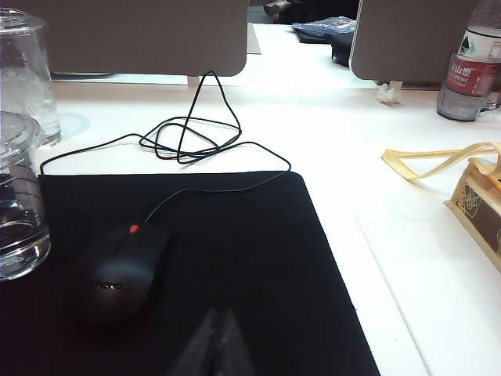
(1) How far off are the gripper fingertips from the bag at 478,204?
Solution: 12.8 inches
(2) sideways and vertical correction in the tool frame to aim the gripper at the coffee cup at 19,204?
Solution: left by 6.4 inches; down by 2.4 inches
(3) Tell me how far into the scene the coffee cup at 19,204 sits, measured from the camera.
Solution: 10.0 inches
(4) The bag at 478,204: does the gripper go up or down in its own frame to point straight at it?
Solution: down
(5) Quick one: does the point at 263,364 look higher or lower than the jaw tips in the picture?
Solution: lower
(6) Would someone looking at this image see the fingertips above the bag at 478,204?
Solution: no
